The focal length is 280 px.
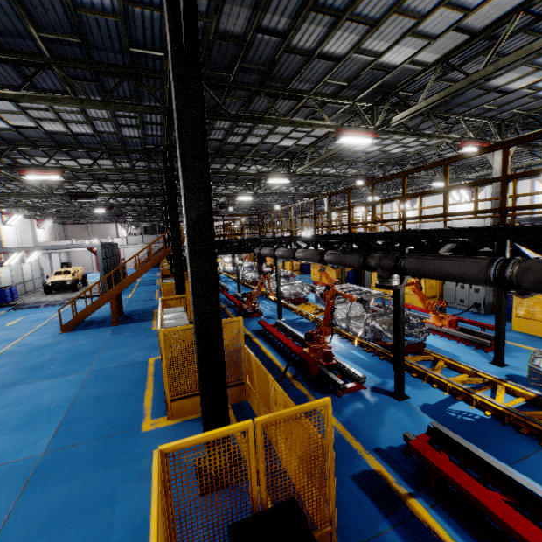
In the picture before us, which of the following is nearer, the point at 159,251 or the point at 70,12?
the point at 70,12

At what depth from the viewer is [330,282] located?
690 inches

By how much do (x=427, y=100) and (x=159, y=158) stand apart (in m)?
13.9

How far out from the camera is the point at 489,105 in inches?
463

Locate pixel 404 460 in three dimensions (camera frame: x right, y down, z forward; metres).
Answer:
(2.47, 3.50, 5.22)

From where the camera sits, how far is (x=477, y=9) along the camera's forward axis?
6414mm

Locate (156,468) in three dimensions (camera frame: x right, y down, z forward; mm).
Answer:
(-1029, 1762, 2492)

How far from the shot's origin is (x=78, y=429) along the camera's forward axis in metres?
6.53

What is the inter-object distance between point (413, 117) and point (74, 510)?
1644 cm

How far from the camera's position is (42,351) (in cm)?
1159

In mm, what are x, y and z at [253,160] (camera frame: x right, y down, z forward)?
(-1163, -7117, 17964)

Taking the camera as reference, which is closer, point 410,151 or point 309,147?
point 309,147

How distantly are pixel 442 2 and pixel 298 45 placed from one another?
3.26 m

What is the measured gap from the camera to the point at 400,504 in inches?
173

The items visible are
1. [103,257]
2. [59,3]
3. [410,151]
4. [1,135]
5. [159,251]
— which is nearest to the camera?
[59,3]

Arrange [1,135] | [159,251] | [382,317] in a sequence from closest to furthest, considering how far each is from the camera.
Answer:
[382,317] → [1,135] → [159,251]

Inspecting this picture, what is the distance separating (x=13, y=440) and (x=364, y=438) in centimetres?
780

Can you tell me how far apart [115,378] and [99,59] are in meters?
9.24

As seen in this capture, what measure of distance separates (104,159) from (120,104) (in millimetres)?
9754

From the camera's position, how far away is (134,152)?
47.9ft

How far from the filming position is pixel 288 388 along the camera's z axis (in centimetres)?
785

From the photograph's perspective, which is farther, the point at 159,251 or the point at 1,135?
the point at 159,251

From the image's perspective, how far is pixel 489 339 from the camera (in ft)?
32.5
